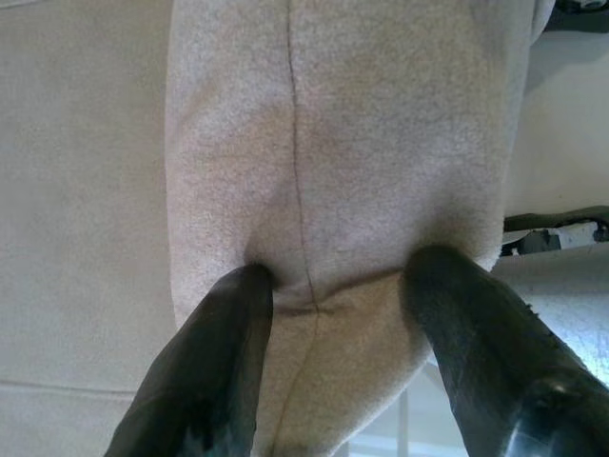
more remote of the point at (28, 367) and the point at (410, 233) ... the point at (28, 367)
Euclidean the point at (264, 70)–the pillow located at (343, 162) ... 0.025 m
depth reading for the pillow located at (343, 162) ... 0.085 m
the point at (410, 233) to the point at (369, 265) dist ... 0.014 m
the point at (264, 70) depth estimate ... 0.078 m
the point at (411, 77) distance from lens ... 0.075 m
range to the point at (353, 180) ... 0.087 m
